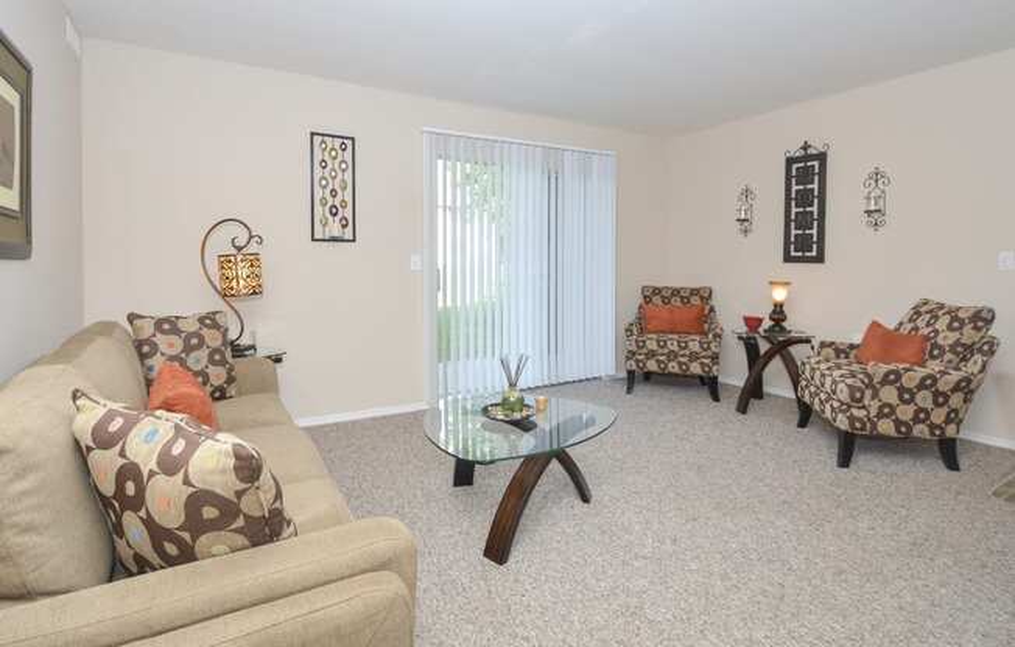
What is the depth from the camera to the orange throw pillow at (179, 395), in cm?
176.3
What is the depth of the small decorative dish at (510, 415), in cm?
269.8
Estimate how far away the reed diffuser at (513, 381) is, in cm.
273.2
